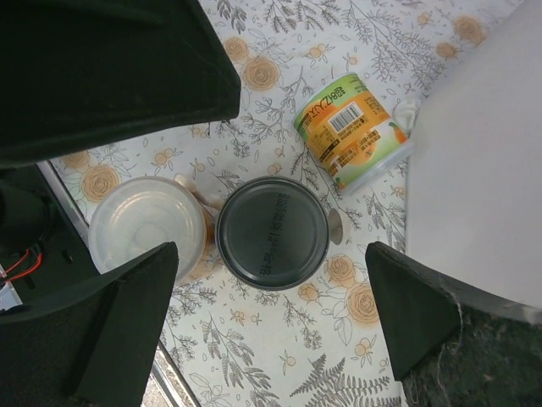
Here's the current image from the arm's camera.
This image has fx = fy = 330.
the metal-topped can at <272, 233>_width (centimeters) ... 6.2
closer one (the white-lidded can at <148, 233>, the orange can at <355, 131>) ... white-lidded can
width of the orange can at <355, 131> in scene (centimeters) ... 7.0
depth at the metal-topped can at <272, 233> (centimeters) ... 18.8
